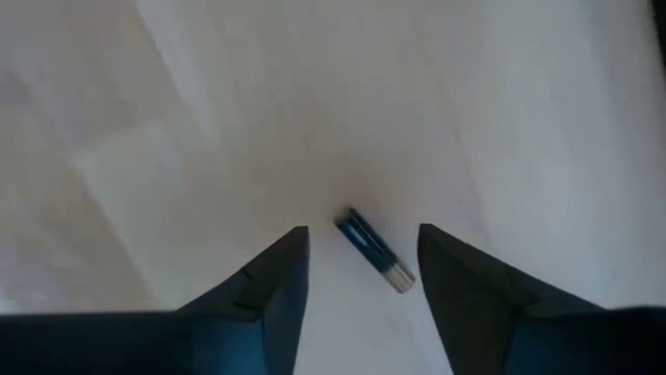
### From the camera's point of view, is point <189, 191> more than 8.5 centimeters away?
yes

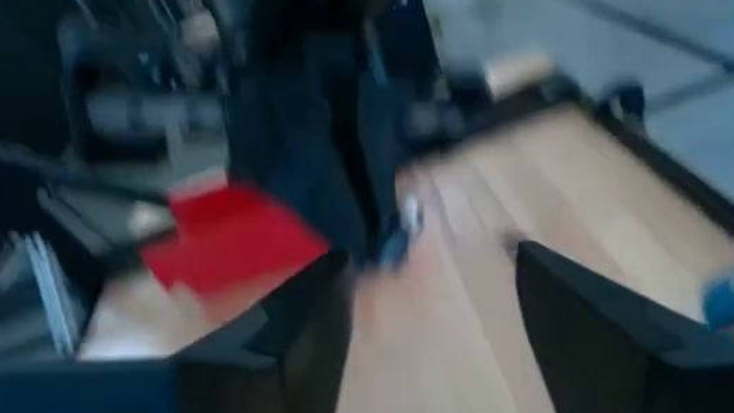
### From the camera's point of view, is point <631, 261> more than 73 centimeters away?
no

